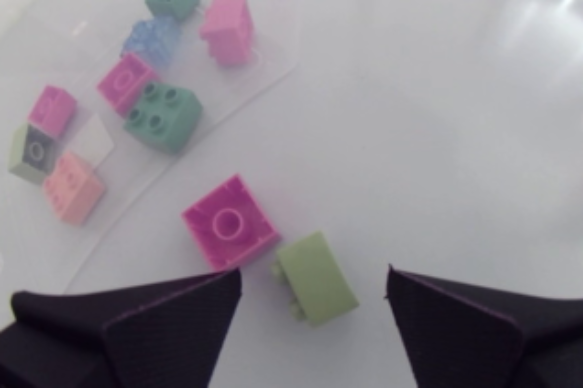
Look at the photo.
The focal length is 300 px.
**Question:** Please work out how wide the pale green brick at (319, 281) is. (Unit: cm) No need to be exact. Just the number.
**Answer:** 2

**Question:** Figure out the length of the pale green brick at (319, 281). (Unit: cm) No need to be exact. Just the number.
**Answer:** 3

